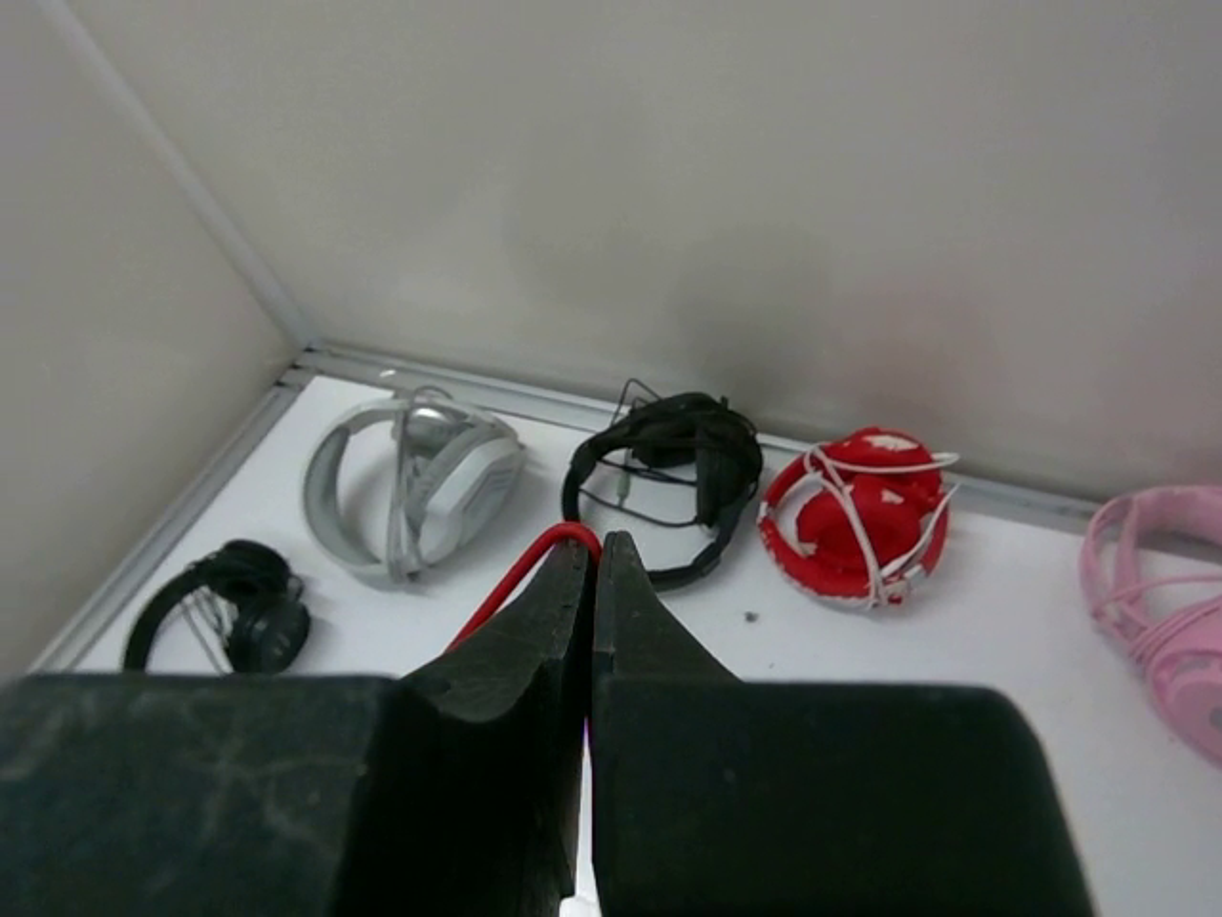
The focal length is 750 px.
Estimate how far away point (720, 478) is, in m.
0.612
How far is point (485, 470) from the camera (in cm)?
62.4
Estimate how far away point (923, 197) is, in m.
0.466
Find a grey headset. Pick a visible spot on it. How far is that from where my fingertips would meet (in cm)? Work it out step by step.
Where the fingertips would meet: pixel (598, 549), depth ≈ 14.9 cm
Grey headset: pixel (461, 459), depth ≈ 62.4 cm
Forward = object depth - fingertip depth = 62.4 - 14.9 = 47.5 cm
Right of the fingertips ≈ -13.3 cm
Down from the fingertips ≈ -1.4 cm
Total distance = √(forward² + right² + down²) = √(47.5² + (-13.3)² + (-1.4)²) = 49.3 cm
